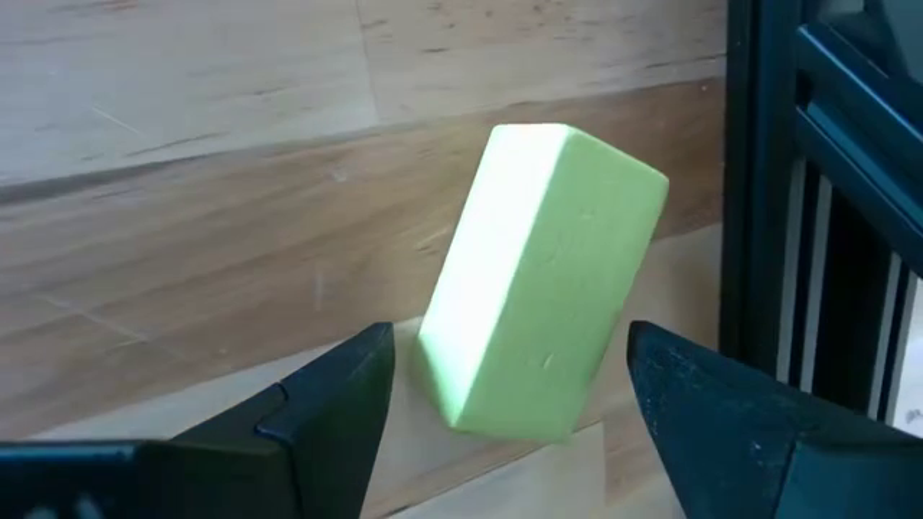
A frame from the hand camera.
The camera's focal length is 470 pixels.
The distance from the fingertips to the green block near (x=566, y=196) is 4 cm.
